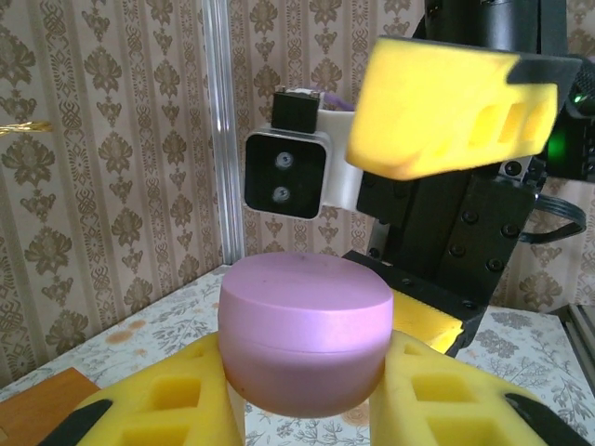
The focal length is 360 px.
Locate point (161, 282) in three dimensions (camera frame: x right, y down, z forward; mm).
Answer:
(-289, 121, 749)

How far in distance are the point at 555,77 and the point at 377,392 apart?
0.087m

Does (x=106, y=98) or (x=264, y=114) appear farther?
(x=264, y=114)

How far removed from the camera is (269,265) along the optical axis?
0.088 metres

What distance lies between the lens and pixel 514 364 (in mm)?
495

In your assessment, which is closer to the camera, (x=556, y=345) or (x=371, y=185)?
(x=371, y=185)

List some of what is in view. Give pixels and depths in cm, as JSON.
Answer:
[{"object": "case", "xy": [305, 325], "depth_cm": 6.5}]

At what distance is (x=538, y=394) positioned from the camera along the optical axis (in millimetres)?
439

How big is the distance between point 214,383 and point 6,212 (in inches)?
22.60

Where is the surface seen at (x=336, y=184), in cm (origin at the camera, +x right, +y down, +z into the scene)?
(1.7, -1.9, 17.9)

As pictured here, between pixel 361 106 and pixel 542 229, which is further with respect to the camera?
pixel 542 229

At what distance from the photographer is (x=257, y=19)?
30.78 inches

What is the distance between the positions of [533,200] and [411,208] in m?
0.046

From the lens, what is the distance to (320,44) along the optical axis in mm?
739

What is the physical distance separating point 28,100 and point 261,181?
0.509m

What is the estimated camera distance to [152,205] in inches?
28.10

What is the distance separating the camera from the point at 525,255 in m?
0.665

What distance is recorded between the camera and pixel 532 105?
8.8 cm
